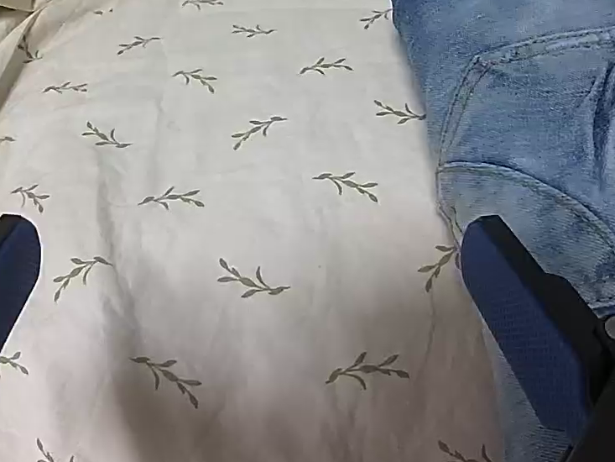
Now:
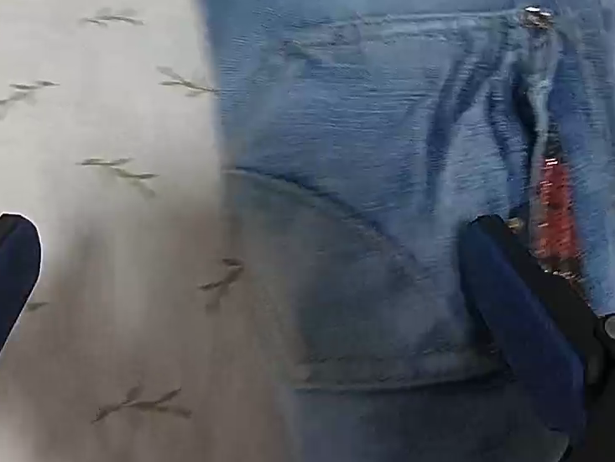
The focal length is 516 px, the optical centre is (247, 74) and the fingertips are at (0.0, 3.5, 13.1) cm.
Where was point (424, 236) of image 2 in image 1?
[596, 191]
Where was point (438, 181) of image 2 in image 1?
[603, 151]
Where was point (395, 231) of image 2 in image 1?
[574, 190]
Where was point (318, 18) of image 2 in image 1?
[498, 42]
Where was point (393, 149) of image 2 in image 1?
[567, 132]
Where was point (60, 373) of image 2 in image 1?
[297, 345]
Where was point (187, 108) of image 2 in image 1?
[399, 132]
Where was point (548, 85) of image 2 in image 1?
out of view
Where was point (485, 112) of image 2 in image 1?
out of view
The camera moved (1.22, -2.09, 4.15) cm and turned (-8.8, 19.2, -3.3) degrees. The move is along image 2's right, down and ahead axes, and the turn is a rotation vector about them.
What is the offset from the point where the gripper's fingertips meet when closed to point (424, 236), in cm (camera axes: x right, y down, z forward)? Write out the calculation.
Match in image 1: (596, 191)
Lens distortion: too large to triangulate
Depth ≈ 11.3 cm
Right of the camera ≈ 4.2 cm
Down from the camera ≈ 3.8 cm
From the fingertips = (right, down, depth) - fingertips = (4.2, 3.8, 11.3) - (0.0, 3.5, 13.1) = (4.2, 0.3, -1.8) cm
Between the fingers? maybe
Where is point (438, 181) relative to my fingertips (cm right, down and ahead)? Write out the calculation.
Match in image 1: (603, 151)
Lens distortion: too large to triangulate
Depth ≈ 12.2 cm
Right of the camera ≈ 4.8 cm
Down from the camera ≈ 2.7 cm
From the fingertips = (right, down, depth) - fingertips = (4.8, 2.7, 12.2) - (0.0, 3.5, 13.1) = (4.8, -0.8, -0.9) cm
Between the fingers? maybe
